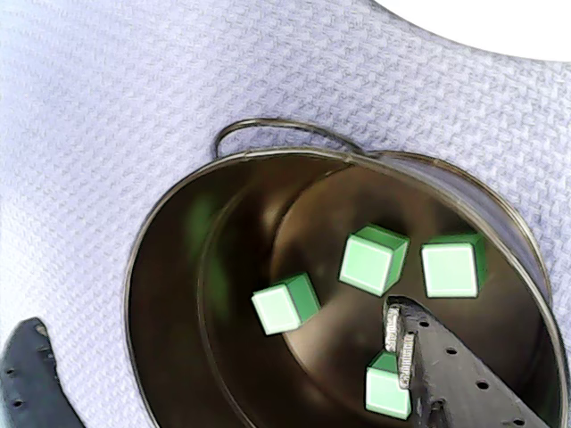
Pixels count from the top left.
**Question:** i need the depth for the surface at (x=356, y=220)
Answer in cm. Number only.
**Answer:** 25.9

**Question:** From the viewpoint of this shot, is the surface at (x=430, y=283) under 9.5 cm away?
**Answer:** no

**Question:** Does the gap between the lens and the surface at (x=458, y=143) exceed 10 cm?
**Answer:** yes

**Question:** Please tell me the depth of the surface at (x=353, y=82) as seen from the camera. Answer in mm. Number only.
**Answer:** 236

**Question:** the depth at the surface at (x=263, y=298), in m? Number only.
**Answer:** 0.262

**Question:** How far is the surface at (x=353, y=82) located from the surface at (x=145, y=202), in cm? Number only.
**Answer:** 14.7

